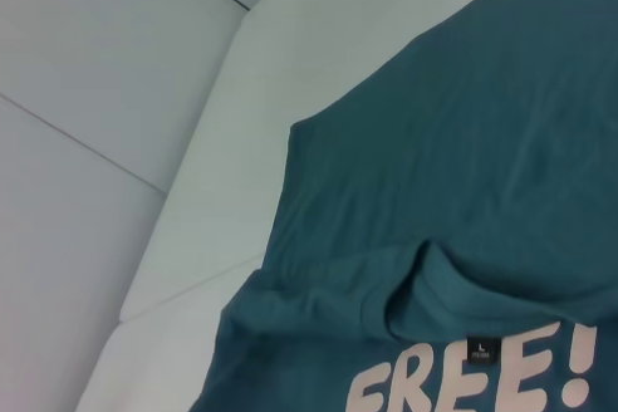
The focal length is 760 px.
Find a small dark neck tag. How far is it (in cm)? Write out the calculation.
Pixel: (480, 348)
Edge pixels: (467, 351), (500, 351)
Size in the image = 500 - 467 = 33 px
Physical size ~ 1.7 cm
Distance from the camera = focal length * physical size / size in the image = 760 * 1.7 / 33 = 39.2 cm
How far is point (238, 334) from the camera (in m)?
0.636
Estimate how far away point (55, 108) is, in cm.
108.1
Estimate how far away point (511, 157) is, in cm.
47.1
